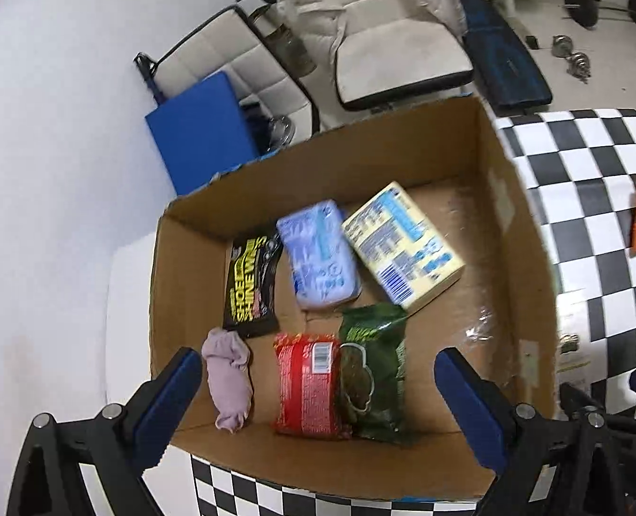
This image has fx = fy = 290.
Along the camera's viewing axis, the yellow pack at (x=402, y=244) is 8.7 inches out.
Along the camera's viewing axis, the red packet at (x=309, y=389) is 9.5 inches out.
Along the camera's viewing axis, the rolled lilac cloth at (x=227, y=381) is 11.1 inches out.
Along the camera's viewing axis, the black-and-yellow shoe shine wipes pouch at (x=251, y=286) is 12.3 inches out.
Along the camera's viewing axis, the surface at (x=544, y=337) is 5.2 inches out.
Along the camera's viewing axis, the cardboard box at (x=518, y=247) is 6.7 inches out.
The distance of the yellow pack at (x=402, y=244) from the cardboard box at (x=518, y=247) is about 3.6 inches.
